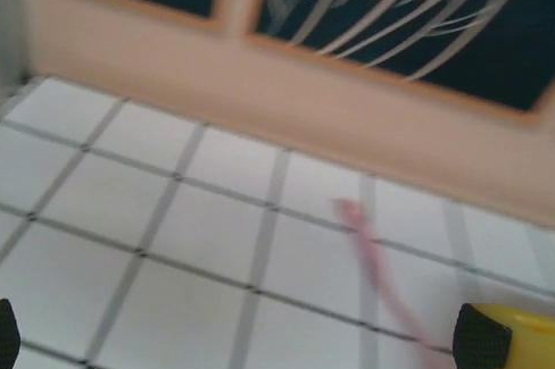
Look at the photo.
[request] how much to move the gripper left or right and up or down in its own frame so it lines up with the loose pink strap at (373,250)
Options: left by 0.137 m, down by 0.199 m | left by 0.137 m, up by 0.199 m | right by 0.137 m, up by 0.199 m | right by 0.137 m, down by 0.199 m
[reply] right by 0.137 m, down by 0.199 m
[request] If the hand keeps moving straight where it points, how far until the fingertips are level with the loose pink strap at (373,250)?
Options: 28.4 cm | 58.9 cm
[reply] 28.4 cm
